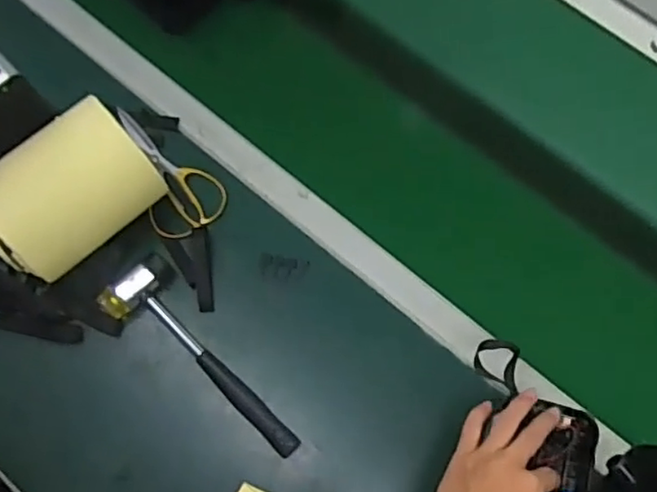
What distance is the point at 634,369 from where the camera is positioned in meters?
0.635

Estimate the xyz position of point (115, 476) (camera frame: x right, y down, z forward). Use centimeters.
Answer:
(-21.8, 23.7, 63.2)

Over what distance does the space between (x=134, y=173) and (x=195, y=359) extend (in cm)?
19.8

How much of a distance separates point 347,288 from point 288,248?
0.079 m

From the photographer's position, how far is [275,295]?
0.686 meters

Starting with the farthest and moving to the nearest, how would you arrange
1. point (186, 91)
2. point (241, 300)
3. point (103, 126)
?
point (186, 91), point (241, 300), point (103, 126)

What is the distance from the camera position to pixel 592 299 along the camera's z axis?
0.658 meters

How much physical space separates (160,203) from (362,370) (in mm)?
284

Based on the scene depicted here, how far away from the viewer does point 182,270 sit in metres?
0.689

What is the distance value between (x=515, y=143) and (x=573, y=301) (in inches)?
7.50

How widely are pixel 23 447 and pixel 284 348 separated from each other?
0.283 meters

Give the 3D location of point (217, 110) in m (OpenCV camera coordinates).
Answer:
(-0.133, -0.157, 0.770)

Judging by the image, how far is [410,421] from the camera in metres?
0.646

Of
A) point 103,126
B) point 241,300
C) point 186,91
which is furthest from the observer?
point 186,91

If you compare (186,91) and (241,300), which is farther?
(186,91)

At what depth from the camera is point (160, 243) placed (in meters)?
0.693

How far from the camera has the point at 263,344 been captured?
667mm

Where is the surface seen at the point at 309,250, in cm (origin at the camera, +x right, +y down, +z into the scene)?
(-2.2, 0.8, 70.0)

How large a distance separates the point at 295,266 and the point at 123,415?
0.237m

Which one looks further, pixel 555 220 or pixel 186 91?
pixel 186 91

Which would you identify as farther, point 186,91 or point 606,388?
point 186,91

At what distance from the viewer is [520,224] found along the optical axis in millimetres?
690

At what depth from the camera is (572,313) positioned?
66.0cm
